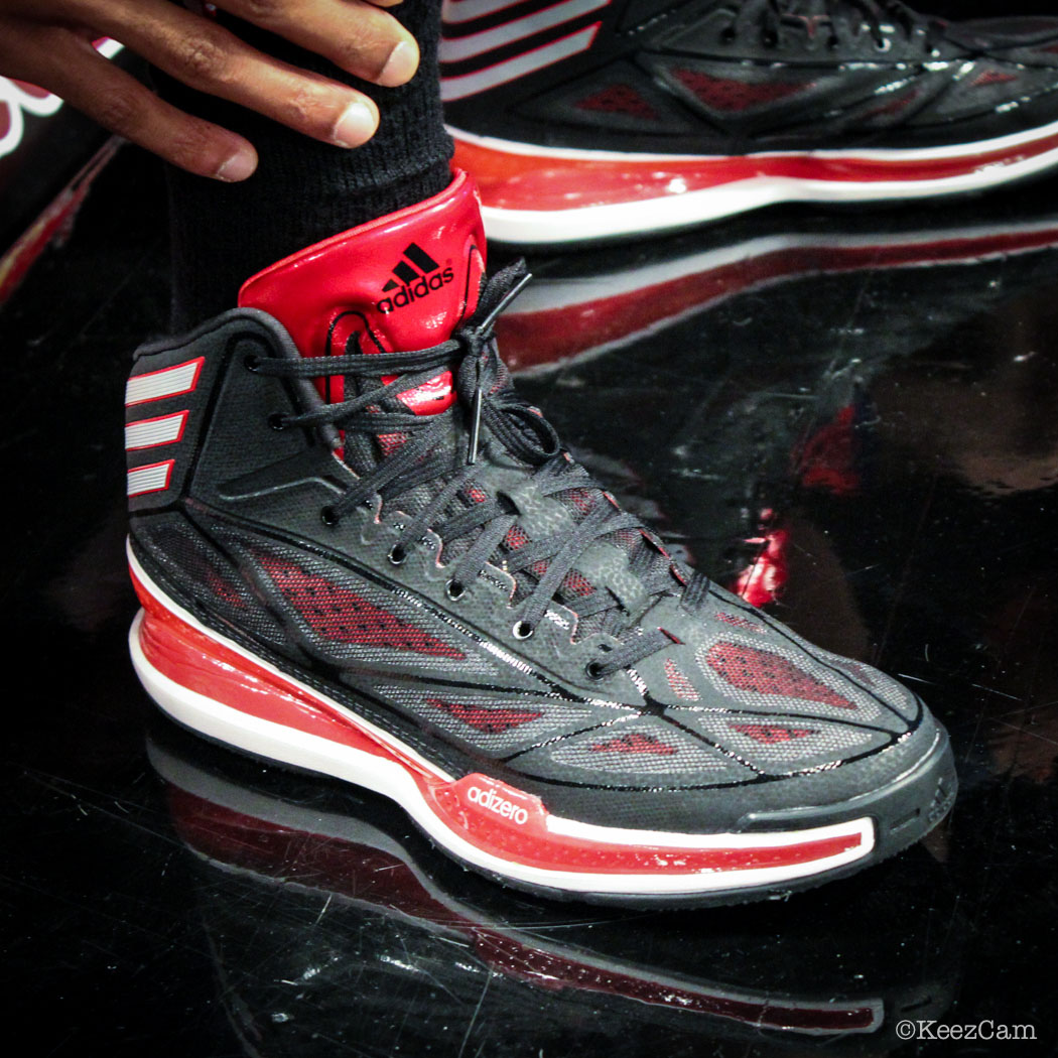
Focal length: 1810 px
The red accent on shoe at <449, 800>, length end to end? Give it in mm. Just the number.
270
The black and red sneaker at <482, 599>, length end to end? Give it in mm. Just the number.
317
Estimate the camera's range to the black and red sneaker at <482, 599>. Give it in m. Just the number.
0.657
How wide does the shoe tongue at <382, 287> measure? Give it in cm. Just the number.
7.6
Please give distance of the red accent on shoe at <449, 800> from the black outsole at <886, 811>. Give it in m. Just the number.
0.157
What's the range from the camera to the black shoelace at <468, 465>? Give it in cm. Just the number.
66.3
